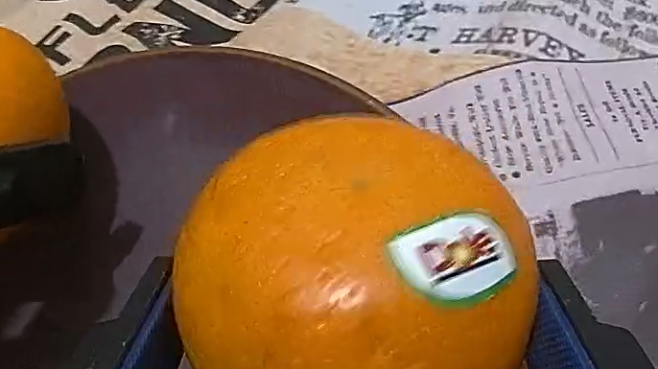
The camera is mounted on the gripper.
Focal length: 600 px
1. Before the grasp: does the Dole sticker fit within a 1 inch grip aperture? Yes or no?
yes
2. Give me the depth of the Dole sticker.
The Dole sticker is at a depth of 3.3 inches.
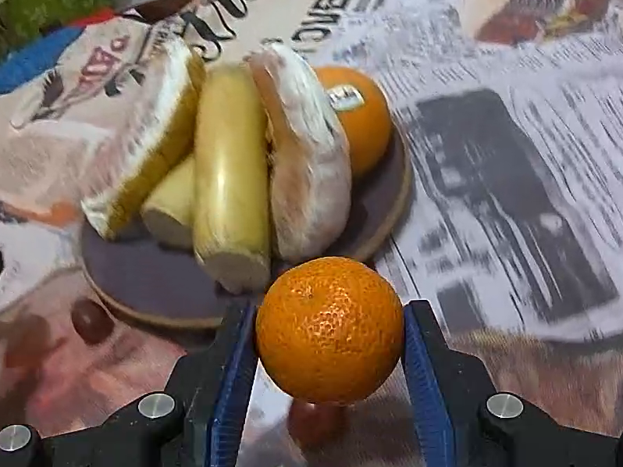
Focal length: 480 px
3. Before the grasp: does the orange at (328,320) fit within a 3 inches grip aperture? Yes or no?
yes
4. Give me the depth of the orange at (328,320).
The orange at (328,320) is at a depth of 4.2 inches.
